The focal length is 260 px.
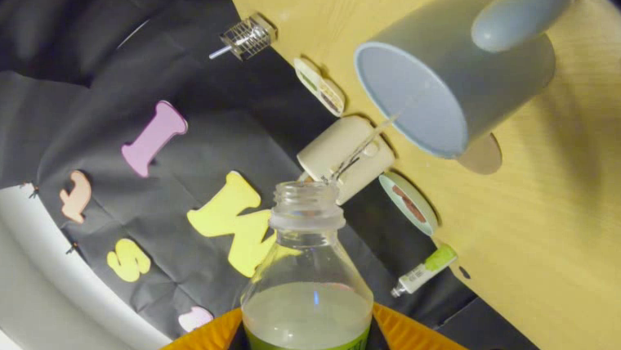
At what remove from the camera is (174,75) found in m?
0.74

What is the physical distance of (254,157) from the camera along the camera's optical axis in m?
0.79

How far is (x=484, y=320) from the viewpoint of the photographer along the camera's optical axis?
2.235 ft

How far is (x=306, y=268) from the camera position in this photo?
103 mm

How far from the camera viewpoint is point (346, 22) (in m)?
0.30

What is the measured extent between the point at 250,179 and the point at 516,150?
72.1cm

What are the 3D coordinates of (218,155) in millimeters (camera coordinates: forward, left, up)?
(791, 287, 73)

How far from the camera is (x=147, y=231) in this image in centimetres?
81.1

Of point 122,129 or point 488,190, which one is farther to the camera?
point 122,129

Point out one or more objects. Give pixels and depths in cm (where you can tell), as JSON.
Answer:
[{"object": "thin stream", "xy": [368, 140]}, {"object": "small green-capped tube", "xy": [427, 270], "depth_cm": 58.9}, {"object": "small wire cage", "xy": [249, 34]}, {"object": "grey-blue cup", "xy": [447, 83]}, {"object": "wooden table", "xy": [578, 242]}, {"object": "clear plastic bottle", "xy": [307, 283]}]

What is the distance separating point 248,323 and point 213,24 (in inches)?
36.84

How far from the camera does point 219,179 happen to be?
80.5 centimetres

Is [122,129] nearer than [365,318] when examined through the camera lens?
No

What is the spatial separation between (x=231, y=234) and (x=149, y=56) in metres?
0.80

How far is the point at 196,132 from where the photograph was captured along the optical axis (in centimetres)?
77.8

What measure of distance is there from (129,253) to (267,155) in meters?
0.71

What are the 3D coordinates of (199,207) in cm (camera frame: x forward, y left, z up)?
(82.3, 37.1, -11.8)

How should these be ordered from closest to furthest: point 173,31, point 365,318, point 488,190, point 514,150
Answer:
point 365,318 → point 514,150 → point 488,190 → point 173,31
